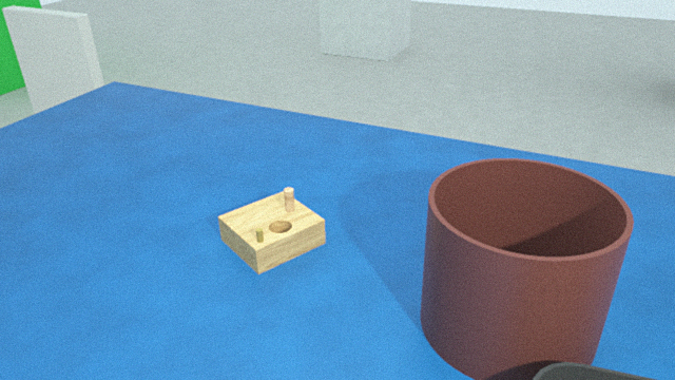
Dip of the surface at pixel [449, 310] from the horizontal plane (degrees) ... 90
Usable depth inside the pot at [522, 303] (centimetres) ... 13.2
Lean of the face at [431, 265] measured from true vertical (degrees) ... 0
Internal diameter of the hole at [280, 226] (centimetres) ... 2.6
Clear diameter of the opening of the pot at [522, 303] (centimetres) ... 15.3
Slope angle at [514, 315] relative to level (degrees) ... 90
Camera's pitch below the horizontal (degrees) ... 30
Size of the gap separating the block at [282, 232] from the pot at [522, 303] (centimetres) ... 14.0
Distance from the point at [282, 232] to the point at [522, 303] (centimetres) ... 30.6
